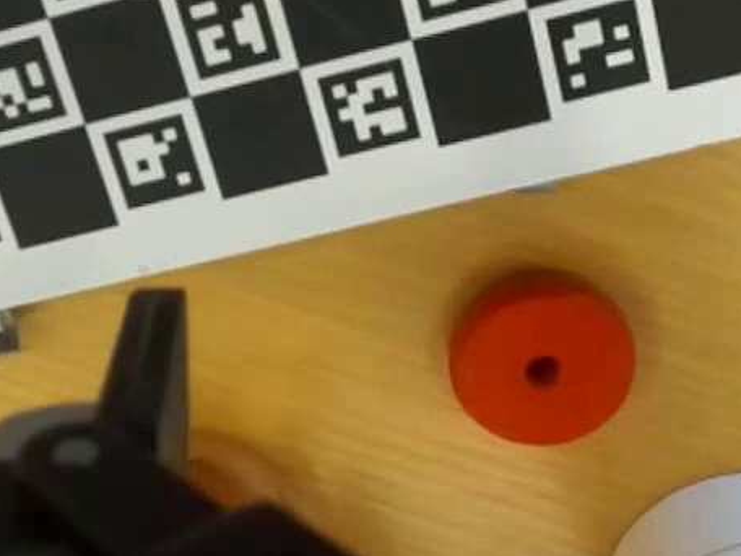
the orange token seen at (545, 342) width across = 0.037 metres.
